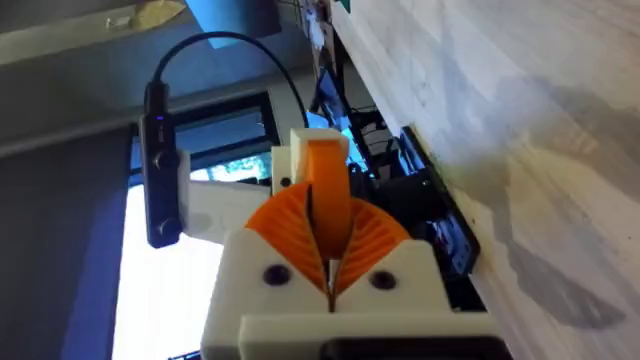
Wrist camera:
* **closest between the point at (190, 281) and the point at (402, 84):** The point at (402, 84)
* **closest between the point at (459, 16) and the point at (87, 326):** The point at (459, 16)
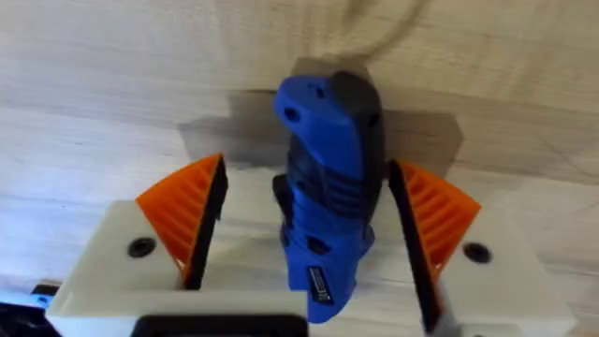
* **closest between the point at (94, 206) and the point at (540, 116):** The point at (540, 116)
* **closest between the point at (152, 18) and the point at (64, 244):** The point at (152, 18)
